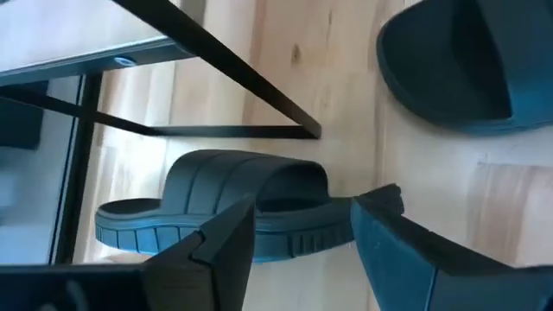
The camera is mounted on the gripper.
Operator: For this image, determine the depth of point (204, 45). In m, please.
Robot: 0.096 m
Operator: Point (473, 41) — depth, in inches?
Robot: 6.7 in
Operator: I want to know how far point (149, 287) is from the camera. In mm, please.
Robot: 35 mm
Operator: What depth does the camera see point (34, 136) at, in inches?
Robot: 15.9 in
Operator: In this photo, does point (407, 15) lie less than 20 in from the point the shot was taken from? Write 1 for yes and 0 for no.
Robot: 1
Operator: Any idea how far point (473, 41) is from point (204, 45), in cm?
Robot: 16.8 cm
